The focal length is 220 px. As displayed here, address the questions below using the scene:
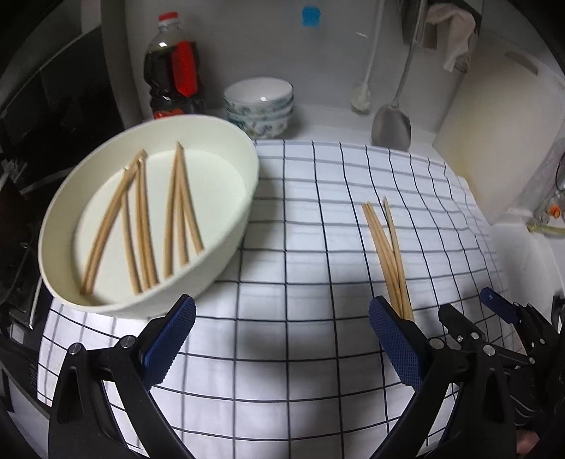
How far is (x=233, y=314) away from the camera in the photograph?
19.4 centimetres

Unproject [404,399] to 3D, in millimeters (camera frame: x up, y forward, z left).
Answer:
(-165, 145, -123)

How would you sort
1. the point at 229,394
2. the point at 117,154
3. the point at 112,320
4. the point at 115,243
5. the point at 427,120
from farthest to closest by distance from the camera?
the point at 427,120 → the point at 117,154 → the point at 115,243 → the point at 112,320 → the point at 229,394

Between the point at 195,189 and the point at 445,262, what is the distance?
0.355 metres

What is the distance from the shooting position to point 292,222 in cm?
26.3

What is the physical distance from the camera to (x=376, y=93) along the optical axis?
1.169 ft

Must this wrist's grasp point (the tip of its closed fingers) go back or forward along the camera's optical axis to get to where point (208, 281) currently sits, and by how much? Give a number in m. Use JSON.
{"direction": "forward", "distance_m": 0.051}

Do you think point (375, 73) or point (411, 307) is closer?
point (411, 307)

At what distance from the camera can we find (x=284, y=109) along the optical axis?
0.302 meters

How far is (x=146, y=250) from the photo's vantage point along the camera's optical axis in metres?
0.193

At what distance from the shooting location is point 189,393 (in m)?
0.143

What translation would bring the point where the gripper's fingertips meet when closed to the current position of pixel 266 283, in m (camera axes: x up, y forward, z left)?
(-0.013, 0.085, 0.016)

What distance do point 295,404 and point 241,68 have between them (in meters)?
0.501

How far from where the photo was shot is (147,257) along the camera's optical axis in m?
0.190

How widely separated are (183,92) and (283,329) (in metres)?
0.359

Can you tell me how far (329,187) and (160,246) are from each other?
0.236m

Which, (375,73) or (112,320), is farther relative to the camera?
(375,73)

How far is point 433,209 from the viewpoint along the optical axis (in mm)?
298

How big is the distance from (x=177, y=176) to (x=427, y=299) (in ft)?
1.167

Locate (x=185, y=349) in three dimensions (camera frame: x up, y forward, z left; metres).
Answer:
(-0.106, 0.169, 0.091)

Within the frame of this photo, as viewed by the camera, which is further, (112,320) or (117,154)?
(117,154)

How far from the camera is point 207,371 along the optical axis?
0.159 meters

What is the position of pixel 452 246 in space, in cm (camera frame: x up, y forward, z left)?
(-1.6, 25.8, -26.0)

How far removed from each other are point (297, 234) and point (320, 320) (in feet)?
0.335

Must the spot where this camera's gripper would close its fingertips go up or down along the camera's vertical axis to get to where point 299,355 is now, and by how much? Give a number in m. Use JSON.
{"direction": "down", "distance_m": 0.074}

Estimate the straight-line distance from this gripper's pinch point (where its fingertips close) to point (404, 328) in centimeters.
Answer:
7.6

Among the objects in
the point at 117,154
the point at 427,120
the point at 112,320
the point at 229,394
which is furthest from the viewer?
the point at 427,120
